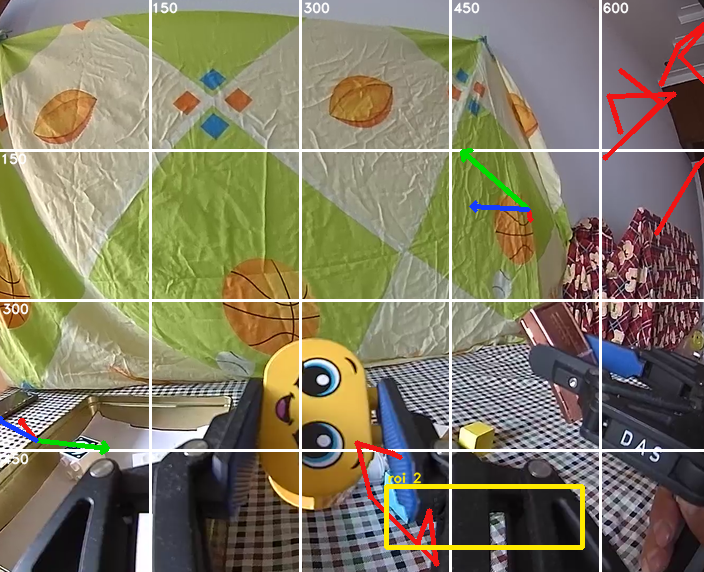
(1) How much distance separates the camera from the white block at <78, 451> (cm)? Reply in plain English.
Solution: The distance between the lens and the white block at <78, 451> is 18.4 centimeters.
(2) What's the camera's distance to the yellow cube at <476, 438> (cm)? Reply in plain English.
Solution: The distance from the camera to the yellow cube at <476, 438> comes out to 27.0 centimeters.
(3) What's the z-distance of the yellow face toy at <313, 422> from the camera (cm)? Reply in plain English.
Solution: The yellow face toy at <313, 422> has a depth from the camera of 9.9 centimeters.
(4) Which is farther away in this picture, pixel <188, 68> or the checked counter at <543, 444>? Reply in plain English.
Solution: Of pixel <188, 68> and the checked counter at <543, 444>, the one with the larger depth is pixel <188, 68>.
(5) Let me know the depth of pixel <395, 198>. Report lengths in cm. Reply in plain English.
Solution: From the viewpoint of this photo, pixel <395, 198> is 55.9 centimeters away.
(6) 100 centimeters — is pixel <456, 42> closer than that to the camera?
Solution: yes
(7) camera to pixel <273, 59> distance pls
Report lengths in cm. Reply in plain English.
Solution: The camera is separated from pixel <273, 59> by 47.3 centimeters.
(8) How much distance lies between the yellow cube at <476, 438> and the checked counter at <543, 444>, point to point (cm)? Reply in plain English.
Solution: The direct distance between the yellow cube at <476, 438> and the checked counter at <543, 444> works out to 9.3 centimeters.
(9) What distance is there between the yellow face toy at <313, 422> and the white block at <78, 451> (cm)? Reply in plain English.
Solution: The distance of the yellow face toy at <313, 422> from the white block at <78, 451> is about 27.0 centimeters.
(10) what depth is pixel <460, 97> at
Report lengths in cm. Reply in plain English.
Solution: Looking through the camera, pixel <460, 97> is about 61.7 centimeters away.
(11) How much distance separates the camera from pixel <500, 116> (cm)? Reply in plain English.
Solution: Measured from the camera, pixel <500, 116> is 65.6 centimeters away.
